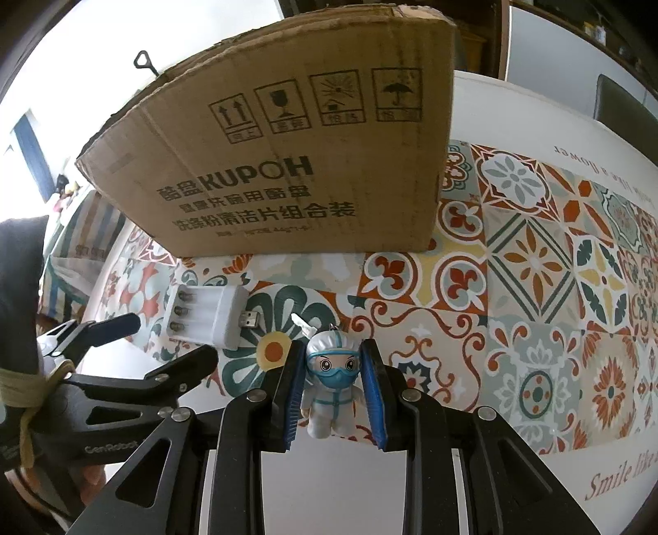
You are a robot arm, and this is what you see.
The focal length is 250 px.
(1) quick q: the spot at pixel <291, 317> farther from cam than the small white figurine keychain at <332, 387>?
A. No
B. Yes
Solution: B. Yes
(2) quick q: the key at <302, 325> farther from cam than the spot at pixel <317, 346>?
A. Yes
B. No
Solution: A. Yes
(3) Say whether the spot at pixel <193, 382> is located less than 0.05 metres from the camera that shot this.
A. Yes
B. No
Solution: B. No
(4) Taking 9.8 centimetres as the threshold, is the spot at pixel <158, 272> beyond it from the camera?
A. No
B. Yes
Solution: B. Yes
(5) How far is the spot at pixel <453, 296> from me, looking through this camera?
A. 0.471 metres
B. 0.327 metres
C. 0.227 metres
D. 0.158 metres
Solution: D. 0.158 metres
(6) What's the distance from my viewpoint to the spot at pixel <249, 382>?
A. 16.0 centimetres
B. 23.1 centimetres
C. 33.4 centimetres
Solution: A. 16.0 centimetres
